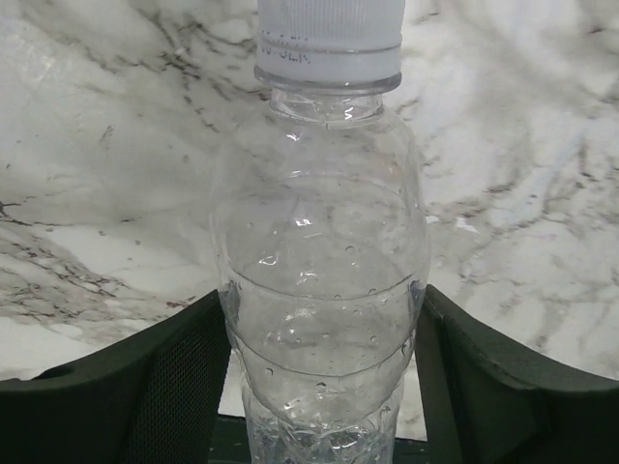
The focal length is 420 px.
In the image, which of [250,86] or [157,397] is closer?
[157,397]

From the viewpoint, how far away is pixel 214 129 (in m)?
0.175

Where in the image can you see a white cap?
(329, 40)

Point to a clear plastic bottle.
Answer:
(319, 252)

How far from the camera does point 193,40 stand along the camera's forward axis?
0.515ft

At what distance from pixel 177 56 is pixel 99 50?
26 mm

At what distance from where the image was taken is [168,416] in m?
0.087

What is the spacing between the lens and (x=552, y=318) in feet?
0.956

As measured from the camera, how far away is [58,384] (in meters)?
0.064

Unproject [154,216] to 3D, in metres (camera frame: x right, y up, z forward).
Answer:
(-0.067, 0.007, 0.189)

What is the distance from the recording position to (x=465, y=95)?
0.621ft

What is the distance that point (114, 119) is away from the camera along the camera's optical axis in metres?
0.166

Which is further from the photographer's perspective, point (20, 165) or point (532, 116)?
point (532, 116)

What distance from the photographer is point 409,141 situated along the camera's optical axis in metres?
0.195

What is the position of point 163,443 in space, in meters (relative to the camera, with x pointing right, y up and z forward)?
(-0.029, -0.042, 0.085)

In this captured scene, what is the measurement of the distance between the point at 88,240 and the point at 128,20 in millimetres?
92

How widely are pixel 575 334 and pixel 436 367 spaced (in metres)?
0.280

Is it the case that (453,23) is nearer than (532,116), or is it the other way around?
(453,23)

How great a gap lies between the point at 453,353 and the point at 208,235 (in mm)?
139
